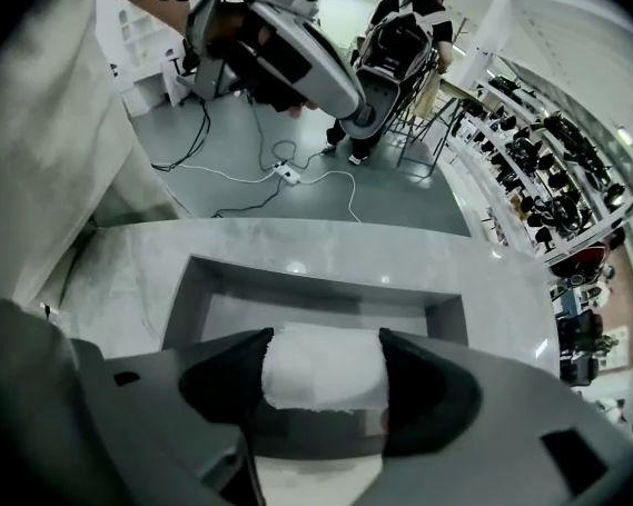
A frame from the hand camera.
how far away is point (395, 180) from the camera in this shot around 1383 millimetres
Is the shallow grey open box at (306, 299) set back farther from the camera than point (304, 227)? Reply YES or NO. NO
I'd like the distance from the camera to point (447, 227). around 1266 millimetres
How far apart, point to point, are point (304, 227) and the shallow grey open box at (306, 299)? around 84 millimetres
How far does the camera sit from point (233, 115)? around 1521 millimetres
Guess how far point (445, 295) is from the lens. around 128 millimetres
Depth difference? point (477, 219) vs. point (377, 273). around 1394 millimetres
